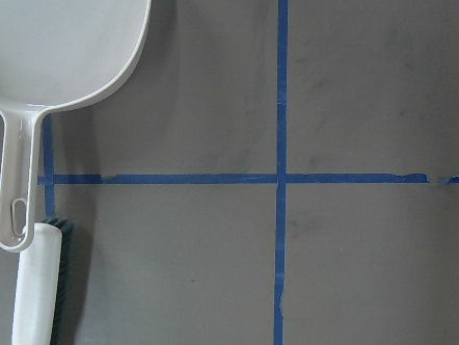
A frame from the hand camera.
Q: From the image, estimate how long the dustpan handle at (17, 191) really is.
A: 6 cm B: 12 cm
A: B
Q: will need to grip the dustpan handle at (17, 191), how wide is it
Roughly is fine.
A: 3 cm
